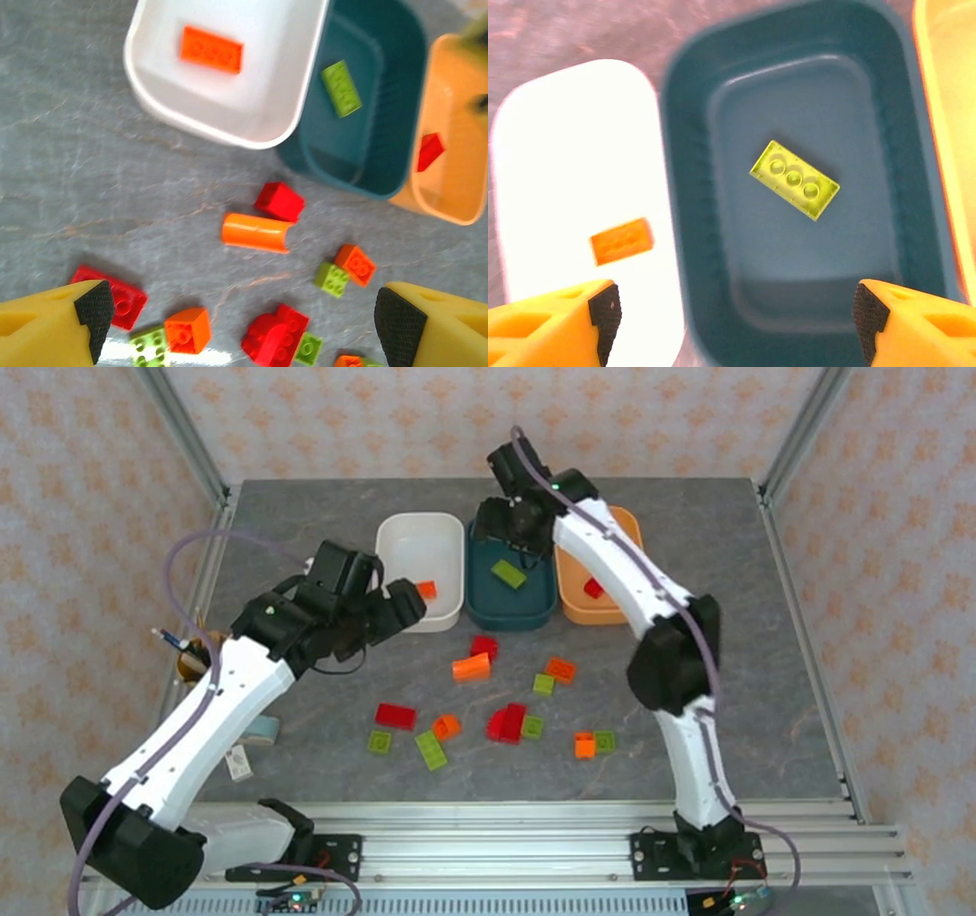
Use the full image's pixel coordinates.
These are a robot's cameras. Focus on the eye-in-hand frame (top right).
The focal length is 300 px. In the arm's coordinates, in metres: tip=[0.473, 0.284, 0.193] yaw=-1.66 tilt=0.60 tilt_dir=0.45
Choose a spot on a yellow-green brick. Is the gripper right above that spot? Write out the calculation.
Yellow-green brick: pixel (795, 179)
Spot straight below the gripper: (800, 233)
Error right in the picture ≈ -0.002 m
Error up in the picture ≈ 0.044 m
Picture right, in the arm's axes = (cos(yaw), sin(yaw)) = (cos(-1.66), sin(-1.66)) = (-0.089, -0.996)
Picture up, in the arm's axes = (-sin(yaw), cos(yaw)) = (0.996, -0.089)
Move = error right · picture right + error up · picture up = -0.002 · (-0.089, -0.996) + 0.044 · (0.996, -0.089) = (0.044, -0.002) m
Goal = tip + move = (0.473, 0.284) + (0.044, -0.002) = (0.517, 0.282) m
Length of the move = √(0.044² + (-0.002)²) = 0.044 m
Lined up (within 0.02 m)? 0.044 ≥ 0.02, so no
